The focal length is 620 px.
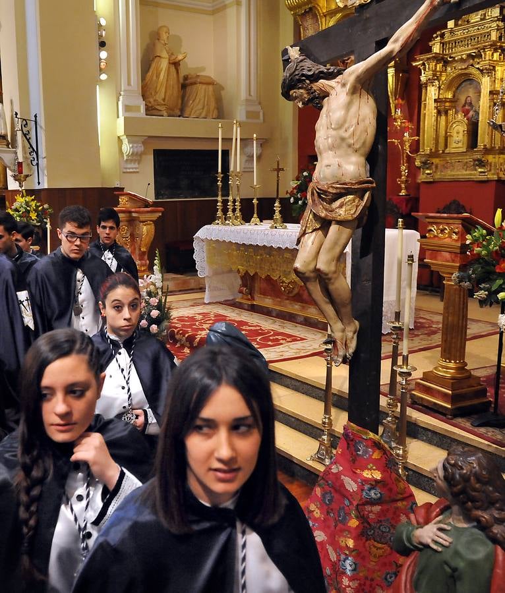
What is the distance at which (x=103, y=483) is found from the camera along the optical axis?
154 centimetres

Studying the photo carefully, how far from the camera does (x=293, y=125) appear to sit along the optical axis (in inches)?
451

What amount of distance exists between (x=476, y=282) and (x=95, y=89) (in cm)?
801

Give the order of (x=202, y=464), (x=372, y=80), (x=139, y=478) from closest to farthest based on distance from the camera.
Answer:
(x=202, y=464) < (x=139, y=478) < (x=372, y=80)

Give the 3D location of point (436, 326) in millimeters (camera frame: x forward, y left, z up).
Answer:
(6551, -1932, -316)

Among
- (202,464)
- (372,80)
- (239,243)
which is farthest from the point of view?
(239,243)

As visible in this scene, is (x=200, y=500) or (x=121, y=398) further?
(x=121, y=398)

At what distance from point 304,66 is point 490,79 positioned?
5370mm

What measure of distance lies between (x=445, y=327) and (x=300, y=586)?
3.16 meters

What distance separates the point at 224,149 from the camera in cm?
1153

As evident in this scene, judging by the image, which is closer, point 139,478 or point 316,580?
point 316,580

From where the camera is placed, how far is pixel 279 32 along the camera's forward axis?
450 inches

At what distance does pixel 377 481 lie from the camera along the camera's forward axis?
2834 millimetres

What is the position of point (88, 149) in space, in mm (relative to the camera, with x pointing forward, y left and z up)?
(10062, 2648, 2371)

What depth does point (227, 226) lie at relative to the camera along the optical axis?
24.5 ft

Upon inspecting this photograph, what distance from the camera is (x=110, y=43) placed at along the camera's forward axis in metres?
10.3

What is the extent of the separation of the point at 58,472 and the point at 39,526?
0.44 ft

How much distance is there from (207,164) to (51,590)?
412 inches

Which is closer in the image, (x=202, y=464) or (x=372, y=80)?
(x=202, y=464)

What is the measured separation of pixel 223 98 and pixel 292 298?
19.7 feet

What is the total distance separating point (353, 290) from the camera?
3410 mm

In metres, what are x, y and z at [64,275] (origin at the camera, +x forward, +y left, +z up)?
(3.87, 1.17, 0.13)

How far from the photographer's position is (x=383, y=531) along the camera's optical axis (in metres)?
2.82
